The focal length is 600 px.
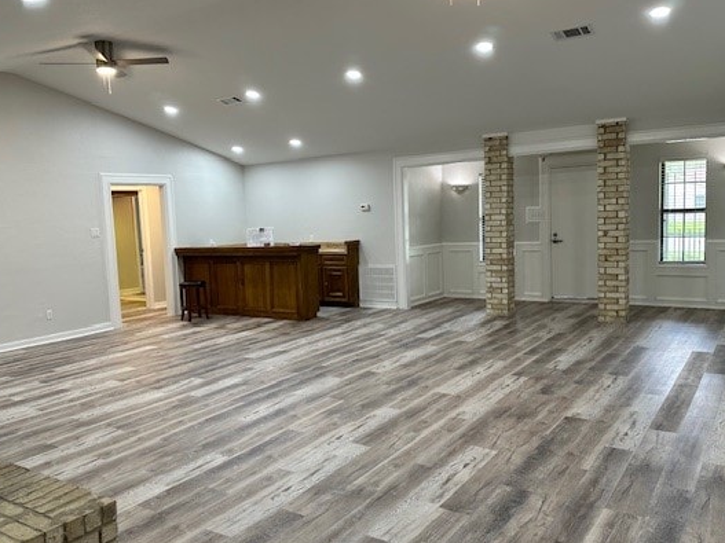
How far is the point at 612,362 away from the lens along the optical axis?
17.7 ft

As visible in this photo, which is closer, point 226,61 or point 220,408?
point 220,408

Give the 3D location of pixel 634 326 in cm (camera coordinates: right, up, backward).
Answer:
(314, -63, -700)

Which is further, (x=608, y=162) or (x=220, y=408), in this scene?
(x=608, y=162)

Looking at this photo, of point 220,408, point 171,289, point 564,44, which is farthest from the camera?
point 171,289

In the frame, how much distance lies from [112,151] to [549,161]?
245 inches

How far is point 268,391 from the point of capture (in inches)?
188

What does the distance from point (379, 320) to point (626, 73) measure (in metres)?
4.06

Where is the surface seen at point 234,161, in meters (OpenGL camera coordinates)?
(-2.13, 1.83, -10.00)

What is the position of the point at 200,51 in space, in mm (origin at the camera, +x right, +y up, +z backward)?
(-1558, 2111, -5756)

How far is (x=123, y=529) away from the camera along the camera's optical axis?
8.79ft

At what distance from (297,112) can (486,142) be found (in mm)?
2507

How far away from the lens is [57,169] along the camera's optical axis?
7326 mm

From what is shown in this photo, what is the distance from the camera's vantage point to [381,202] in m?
9.07

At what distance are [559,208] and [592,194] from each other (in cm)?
51

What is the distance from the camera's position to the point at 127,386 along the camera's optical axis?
16.6 feet

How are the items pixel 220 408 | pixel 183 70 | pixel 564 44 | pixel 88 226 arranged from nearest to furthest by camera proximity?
pixel 220 408 < pixel 564 44 < pixel 183 70 < pixel 88 226

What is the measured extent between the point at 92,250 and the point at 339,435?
5306 mm

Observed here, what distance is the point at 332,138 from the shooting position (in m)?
8.56

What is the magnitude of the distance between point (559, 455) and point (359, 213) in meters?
6.34

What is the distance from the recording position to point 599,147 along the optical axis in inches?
286

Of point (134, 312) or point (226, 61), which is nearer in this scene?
point (226, 61)

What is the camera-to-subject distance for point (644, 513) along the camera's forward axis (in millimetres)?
2706
